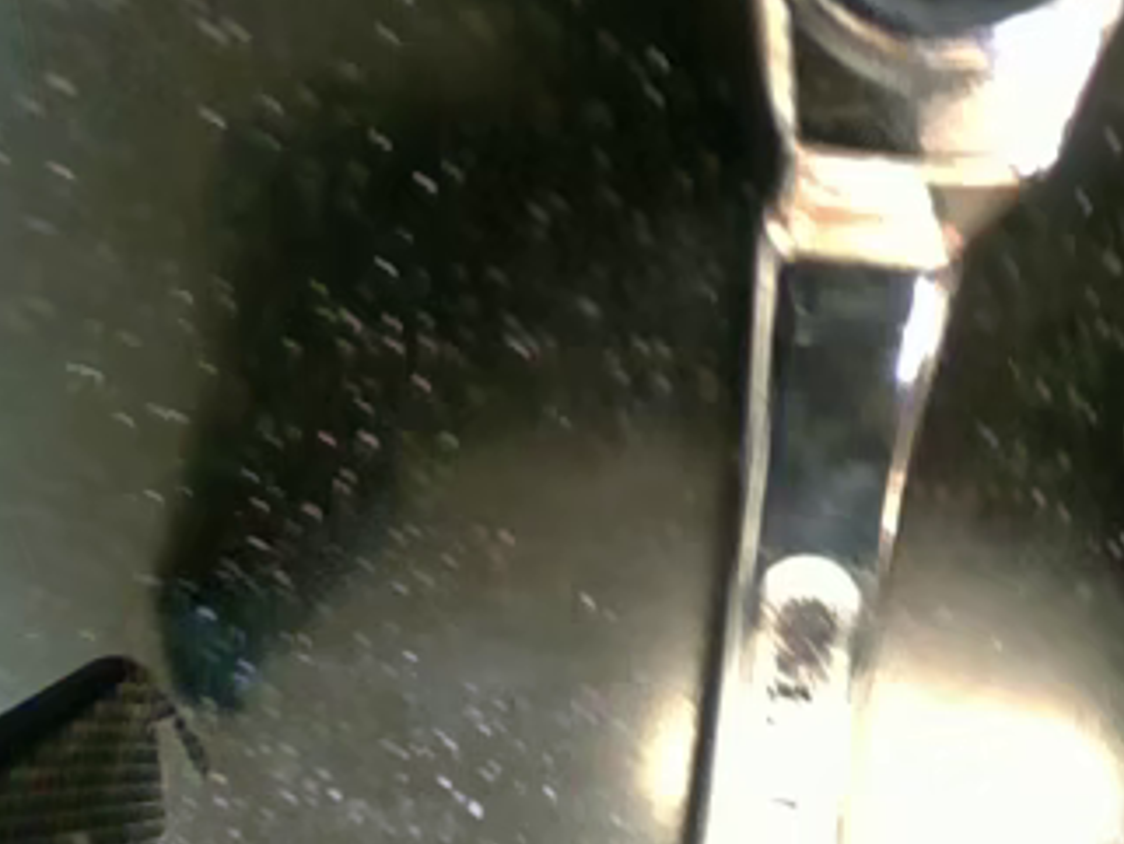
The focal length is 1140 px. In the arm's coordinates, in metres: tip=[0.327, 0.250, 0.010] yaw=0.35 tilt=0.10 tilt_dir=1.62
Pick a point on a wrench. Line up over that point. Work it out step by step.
Wrench: at (831, 464)
Going straight down, the gripper lands at: (662, 711)
Gap right in the image ≈ 0.013 m
Gap up in the image ≈ 0.026 m
Image right, in the arm's axes = (cos(yaw), sin(yaw)) = (cos(0.35), sin(0.35)) = (0.939, 0.343)
Image up, in the arm's axes = (-sin(yaw), cos(yaw)) = (-0.343, 0.939)
Move = gap right × image right + gap up × image up = 0.013 × (0.939, 0.343) + 0.026 × (-0.343, 0.939) = (0.003, 0.029) m
Goal = tip + move = (0.327, 0.250) + (0.003, 0.029) = (0.330, 0.279) m
Distance to move = √(0.003² + 0.029²) = 0.029 m
Lined up before the move (within 0.02 m)? 0.029 ≥ 0.02, so no
